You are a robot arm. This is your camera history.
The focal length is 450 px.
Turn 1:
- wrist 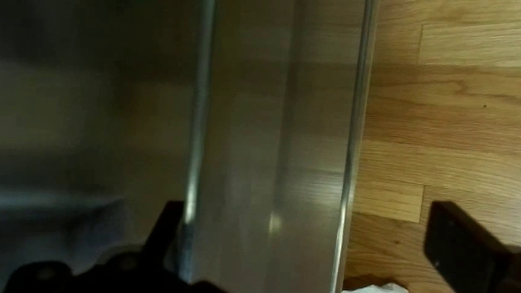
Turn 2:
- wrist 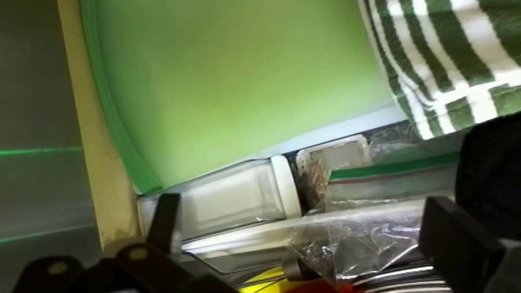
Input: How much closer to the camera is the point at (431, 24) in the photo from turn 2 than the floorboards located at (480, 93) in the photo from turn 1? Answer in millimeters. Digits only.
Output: 450
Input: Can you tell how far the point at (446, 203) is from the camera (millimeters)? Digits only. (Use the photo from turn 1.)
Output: 158
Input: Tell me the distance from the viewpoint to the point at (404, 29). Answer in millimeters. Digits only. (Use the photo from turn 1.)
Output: 740
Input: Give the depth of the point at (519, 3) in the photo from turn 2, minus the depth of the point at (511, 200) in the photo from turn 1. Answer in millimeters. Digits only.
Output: -446
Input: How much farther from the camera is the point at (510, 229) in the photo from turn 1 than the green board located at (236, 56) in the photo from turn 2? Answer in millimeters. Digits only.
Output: 284
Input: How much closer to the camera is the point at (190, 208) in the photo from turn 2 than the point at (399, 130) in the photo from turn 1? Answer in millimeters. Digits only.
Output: 278
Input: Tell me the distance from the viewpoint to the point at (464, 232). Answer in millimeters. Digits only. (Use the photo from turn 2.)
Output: 138
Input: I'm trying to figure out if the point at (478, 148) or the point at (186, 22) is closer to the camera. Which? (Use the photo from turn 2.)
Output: point at (478, 148)
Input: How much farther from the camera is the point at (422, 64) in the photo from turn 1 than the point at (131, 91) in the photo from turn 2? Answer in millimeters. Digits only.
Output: 260
